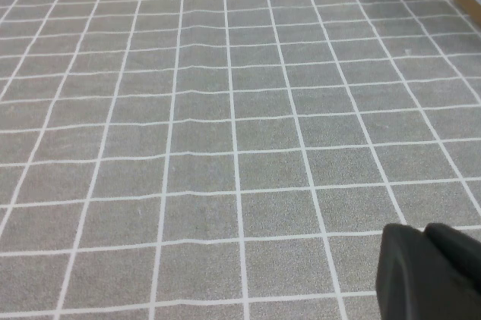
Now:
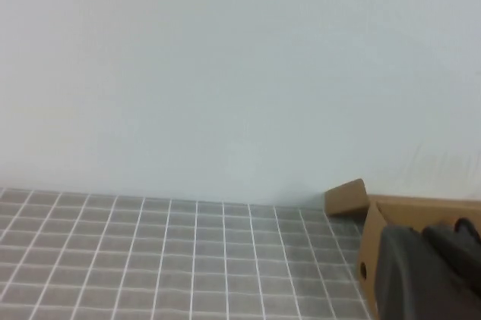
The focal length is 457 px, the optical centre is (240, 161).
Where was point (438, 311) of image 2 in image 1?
on the gripper
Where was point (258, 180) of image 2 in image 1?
out of view
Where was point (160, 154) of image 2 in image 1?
out of view
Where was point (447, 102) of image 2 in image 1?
out of view
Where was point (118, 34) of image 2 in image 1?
out of view
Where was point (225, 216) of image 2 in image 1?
out of view
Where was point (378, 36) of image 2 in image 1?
out of view
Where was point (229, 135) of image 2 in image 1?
out of view
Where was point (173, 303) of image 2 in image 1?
[192, 16]
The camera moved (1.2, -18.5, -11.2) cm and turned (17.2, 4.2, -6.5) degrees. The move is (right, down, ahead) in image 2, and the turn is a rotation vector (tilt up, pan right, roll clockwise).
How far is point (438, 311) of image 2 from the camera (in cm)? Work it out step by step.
In image 1: it moves with the camera, so can't triangulate
Estimated depth: about 7.3 cm
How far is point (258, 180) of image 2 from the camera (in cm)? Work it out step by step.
In image 1: out of view, so can't triangulate
Estimated depth: about 74.8 cm
